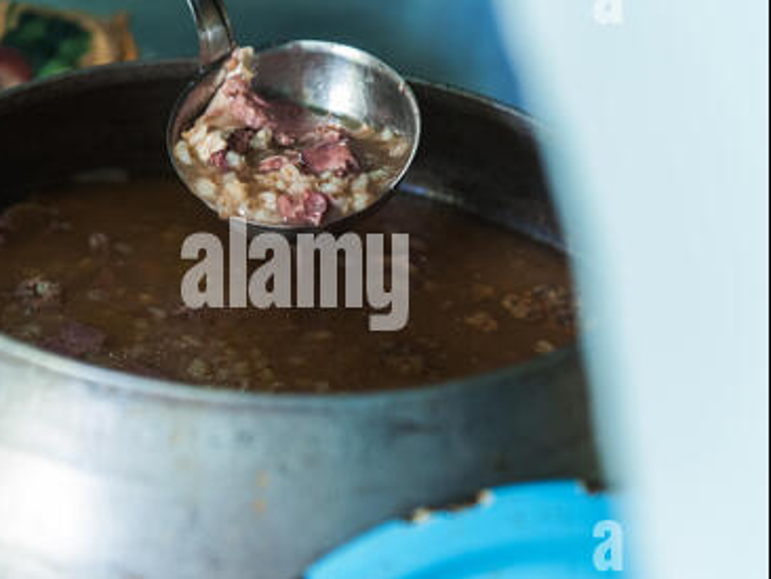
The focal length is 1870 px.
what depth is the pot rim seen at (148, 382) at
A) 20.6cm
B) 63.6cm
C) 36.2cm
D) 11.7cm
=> B) 63.6cm
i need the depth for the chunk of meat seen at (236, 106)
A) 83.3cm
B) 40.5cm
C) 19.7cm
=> A) 83.3cm
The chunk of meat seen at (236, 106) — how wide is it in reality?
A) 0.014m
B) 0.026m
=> B) 0.026m
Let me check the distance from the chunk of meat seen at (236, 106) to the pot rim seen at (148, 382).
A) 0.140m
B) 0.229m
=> B) 0.229m
